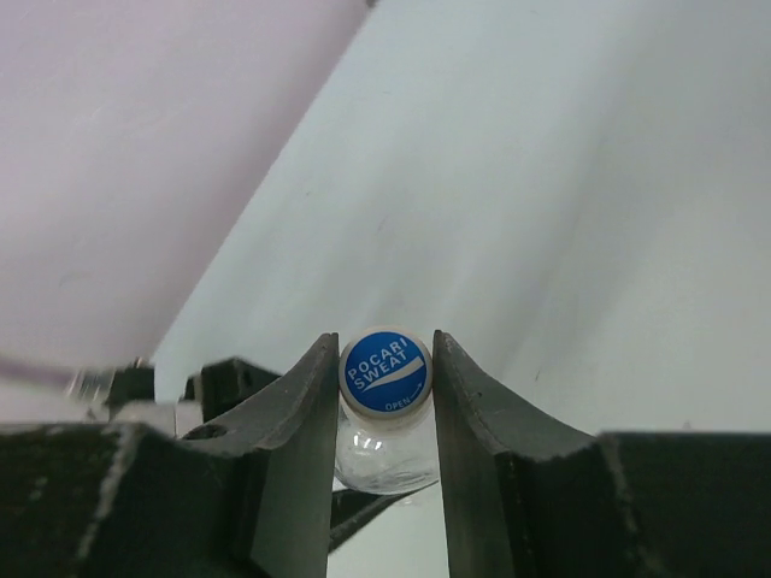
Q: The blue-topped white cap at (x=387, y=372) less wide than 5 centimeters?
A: Yes
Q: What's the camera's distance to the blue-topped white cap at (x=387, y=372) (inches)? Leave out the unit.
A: 5.0
